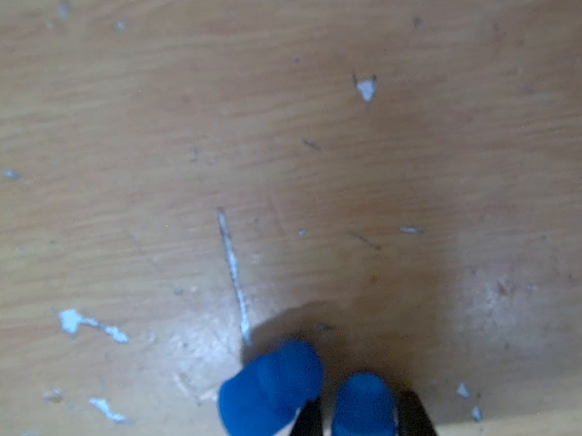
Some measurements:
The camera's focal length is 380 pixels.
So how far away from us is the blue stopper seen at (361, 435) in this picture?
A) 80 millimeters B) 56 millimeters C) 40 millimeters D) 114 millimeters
A

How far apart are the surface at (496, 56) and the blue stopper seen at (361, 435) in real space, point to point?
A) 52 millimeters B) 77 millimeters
B

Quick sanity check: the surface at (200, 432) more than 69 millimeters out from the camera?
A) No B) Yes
B

